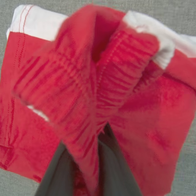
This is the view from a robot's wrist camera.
- depth of the garment located at [21, 121]
- 0.160 m
- I'd like the distance from the camera to the point at [0, 132].
- 0.170 m
- What's the camera depth reading for the point at [164, 16]?
- 0.159 m
